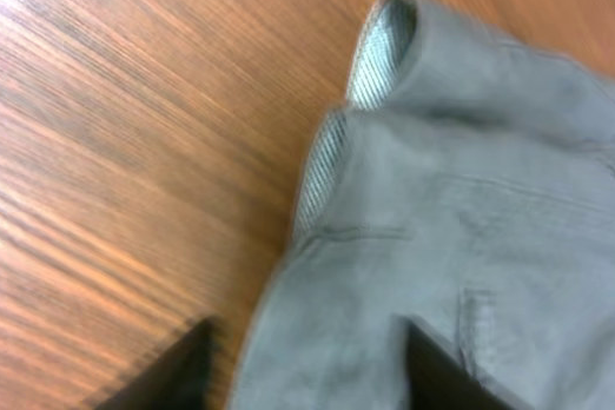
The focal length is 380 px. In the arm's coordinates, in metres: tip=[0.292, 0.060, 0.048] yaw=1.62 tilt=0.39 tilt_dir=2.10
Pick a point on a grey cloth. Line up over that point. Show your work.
Grey cloth: at (516, 139)
Where the gripper would land: (253, 242)
Error right in the image ≈ 0.127 m
Error up in the image ≈ 0.037 m
Image right, in the arm's axes = (cos(yaw), sin(yaw)) = (cos(1.62), sin(1.62)) = (-0.049, 0.999)
Image up, in the arm's axes = (-sin(yaw), cos(yaw)) = (-0.999, -0.049)
Move = error right × image right + error up × image up = 0.127 × (-0.049, 0.999) + 0.037 × (-0.999, -0.049) = (-0.043, 0.125) m
Goal = tip + move = (0.292, 0.060) + (-0.043, 0.125) = (0.249, 0.185) m
Length of the move = √((-0.043)² + 0.125²) = 0.132 m
Lined up already (within 0.02 m)? 0.132 ≥ 0.02, so no
